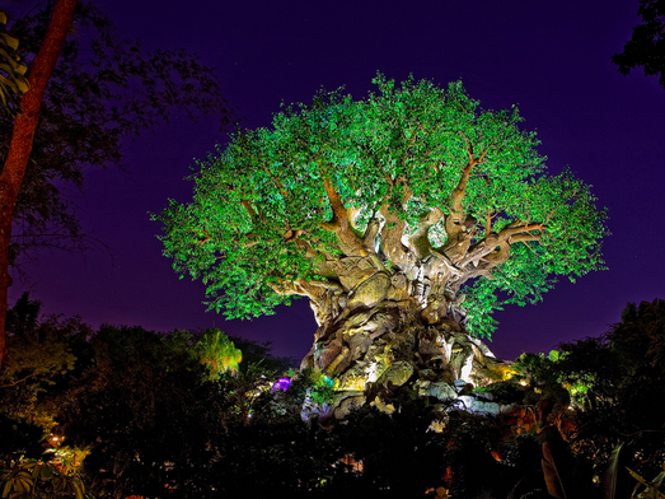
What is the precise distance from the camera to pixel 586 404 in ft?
19.3

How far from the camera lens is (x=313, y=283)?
655 inches

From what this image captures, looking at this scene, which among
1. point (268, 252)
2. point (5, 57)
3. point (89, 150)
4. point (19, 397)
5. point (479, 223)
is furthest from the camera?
point (479, 223)

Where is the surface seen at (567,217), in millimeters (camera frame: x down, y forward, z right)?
(-1040, 15419, 7515)

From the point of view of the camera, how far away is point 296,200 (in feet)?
48.0

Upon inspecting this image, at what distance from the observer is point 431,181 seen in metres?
14.7

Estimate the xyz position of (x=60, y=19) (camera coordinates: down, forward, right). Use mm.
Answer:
(-2203, 5061, -2594)

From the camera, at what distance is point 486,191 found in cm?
1660

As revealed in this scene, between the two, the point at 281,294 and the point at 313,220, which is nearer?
the point at 313,220

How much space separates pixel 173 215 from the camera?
1641 cm

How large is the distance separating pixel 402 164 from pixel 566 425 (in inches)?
320

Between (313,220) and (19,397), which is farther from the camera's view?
(313,220)

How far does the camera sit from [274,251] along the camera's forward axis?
14.3 meters

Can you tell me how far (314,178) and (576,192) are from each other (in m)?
8.56

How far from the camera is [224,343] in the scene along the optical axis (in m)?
16.3

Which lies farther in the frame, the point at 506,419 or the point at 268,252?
the point at 268,252

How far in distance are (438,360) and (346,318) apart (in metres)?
3.21

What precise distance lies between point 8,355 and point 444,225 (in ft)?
42.3

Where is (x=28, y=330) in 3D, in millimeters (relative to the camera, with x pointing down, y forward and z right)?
(1682, 11063, -6299)

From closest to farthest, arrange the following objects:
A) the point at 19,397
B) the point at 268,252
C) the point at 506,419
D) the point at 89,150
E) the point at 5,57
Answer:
the point at 5,57, the point at 89,150, the point at 19,397, the point at 506,419, the point at 268,252

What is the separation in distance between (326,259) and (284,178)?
317cm

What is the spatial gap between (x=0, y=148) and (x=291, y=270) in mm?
8558

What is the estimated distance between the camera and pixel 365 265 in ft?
54.3
